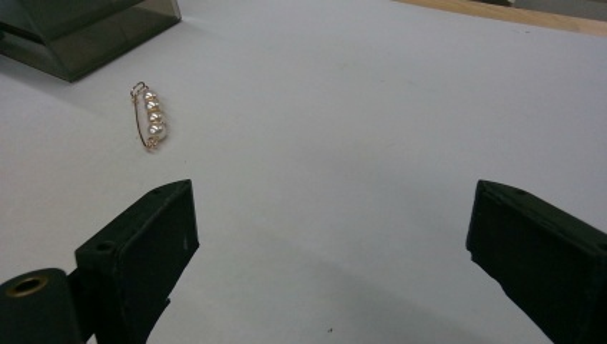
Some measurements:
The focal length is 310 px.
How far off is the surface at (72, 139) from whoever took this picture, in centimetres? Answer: 21.4 centimetres
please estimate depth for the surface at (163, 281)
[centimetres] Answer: 7.4 centimetres
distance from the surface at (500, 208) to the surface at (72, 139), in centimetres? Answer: 25.2 centimetres
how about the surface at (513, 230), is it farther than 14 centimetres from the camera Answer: no
